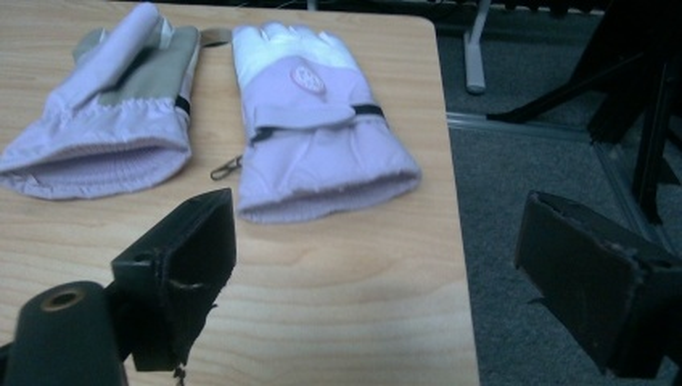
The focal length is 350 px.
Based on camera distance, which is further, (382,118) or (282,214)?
(382,118)

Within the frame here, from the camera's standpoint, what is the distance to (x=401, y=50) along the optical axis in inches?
14.80

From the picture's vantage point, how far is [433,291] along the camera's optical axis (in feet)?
0.633

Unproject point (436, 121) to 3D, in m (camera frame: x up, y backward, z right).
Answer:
(0.060, -0.295, 0.081)

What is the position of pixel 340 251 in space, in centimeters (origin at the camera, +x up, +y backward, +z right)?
(-3.5, -21.0, 0.0)

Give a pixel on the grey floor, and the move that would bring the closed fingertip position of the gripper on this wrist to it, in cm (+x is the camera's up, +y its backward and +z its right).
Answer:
(546, 161), offset (10.8, -102.5, 66.4)

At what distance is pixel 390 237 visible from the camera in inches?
8.53

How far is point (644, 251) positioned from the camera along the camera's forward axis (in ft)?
0.203

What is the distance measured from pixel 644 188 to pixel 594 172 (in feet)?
0.449

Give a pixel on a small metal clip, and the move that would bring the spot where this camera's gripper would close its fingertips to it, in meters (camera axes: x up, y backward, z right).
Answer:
(225,168), offset (0.024, -0.141, -0.092)

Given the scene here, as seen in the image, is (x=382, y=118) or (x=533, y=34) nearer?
(x=382, y=118)

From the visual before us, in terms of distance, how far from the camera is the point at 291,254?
0.209 meters

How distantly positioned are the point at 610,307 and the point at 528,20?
2.240 m

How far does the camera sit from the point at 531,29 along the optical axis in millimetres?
1780

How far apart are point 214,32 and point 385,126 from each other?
0.277m

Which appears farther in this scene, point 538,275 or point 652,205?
point 652,205

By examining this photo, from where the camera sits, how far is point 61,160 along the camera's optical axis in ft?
0.745

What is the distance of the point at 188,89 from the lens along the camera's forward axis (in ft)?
0.970

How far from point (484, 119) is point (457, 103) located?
12.5 cm
